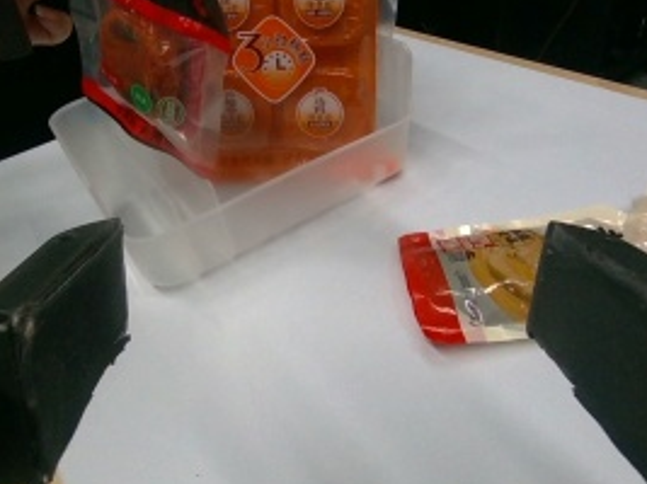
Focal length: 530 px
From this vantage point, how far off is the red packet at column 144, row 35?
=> Depth: 26.0 cm.
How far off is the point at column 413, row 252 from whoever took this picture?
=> Roughly 32.4 cm.
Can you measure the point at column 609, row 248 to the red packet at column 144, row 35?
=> Approximately 24.7 cm.
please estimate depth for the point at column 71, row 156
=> That's 34.0 cm.
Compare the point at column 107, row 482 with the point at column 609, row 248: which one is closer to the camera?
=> The point at column 609, row 248 is closer to the camera.
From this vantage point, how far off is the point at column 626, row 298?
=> 7.7 cm or so.
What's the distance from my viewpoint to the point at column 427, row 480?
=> Close to 23.3 cm.
